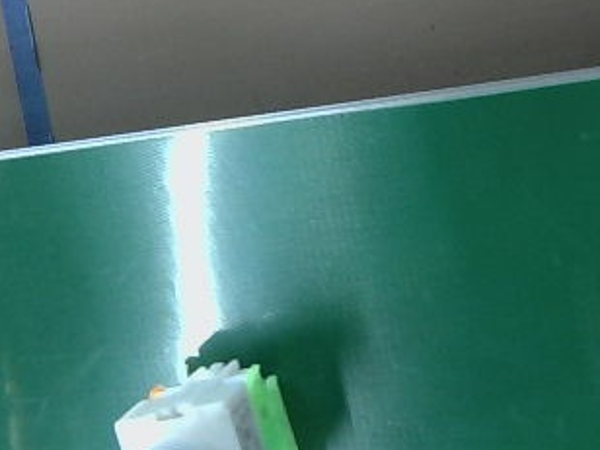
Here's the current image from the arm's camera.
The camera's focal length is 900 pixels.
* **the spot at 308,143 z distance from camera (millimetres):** 228
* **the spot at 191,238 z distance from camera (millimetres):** 242
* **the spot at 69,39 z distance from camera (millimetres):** 313
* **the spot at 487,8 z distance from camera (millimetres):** 275
